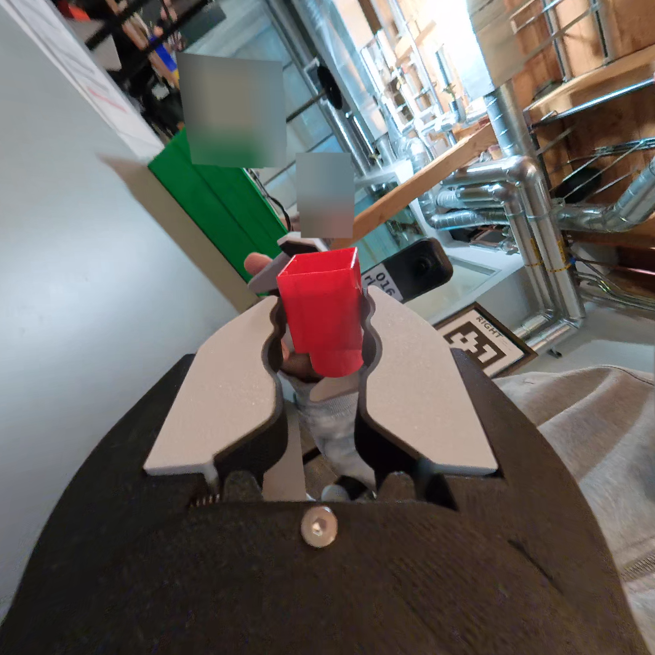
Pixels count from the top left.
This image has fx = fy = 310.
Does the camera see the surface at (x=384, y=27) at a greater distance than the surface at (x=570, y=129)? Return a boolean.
true

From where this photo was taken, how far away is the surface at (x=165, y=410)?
Depth: 7 centimetres.

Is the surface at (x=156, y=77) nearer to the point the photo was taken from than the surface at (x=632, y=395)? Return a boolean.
false

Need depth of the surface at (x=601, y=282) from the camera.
The depth is 282 centimetres.

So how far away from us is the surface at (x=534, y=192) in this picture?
About 231 centimetres from the camera.

